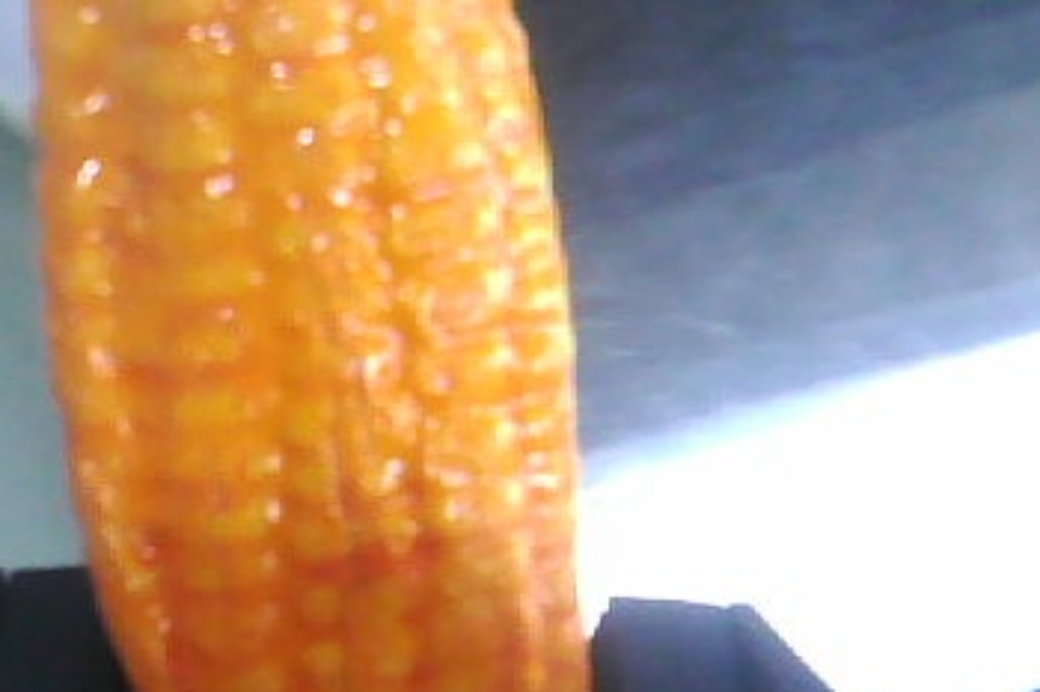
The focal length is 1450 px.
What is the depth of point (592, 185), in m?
0.173
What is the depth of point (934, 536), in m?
0.185
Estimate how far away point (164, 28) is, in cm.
8.8
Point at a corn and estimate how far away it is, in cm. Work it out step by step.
Pixel: (304, 271)
Endpoints: (50, 300), (563, 265)
Apparent size = √((563 - 50)² + (300 - 265)²) = 514 px
Real size ≈ 3.3 cm
Depth = focal length · real size / apparent size = 1450 · 3.3 / 514 = 9.3 cm
